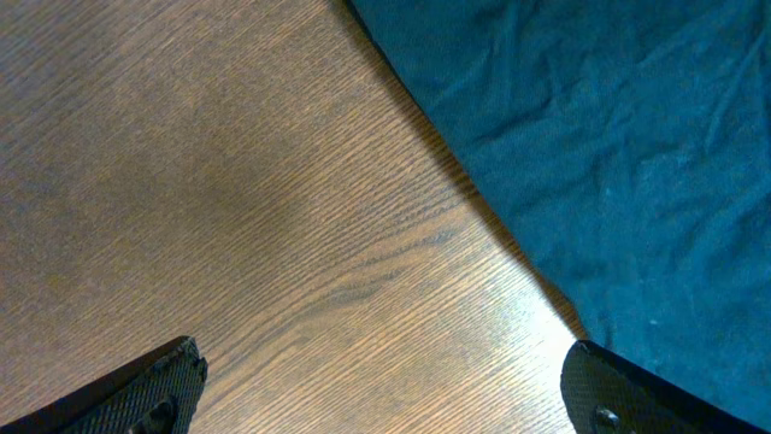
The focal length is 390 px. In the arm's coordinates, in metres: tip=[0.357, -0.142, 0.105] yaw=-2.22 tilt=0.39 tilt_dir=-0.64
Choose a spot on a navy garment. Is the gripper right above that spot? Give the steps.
Navy garment: pixel (593, 100)
Going straight down, the gripper lands at: (383, 273)
Gap right in the image ≈ 0.100 m
Gap up in the image ≈ 0.087 m
Image right, in the arm's axes = (cos(yaw), sin(yaw)) = (cos(-2.22), sin(-2.22)) = (-0.605, -0.797)
Image up, in the arm's axes = (-sin(yaw), cos(yaw)) = (0.797, -0.605)
Move = gap right × image right + gap up × image up = 0.100 × (-0.605, -0.797) + 0.087 × (0.797, -0.605) = (0.009, -0.132) m
New position = tip + move = (0.357, -0.142) + (0.009, -0.132) = (0.366, -0.274) m
Length of the move = √(0.009² + (-0.132)²) = 0.132 m
Lined up (within 0.02 m)? 0.132 ≥ 0.02, so no
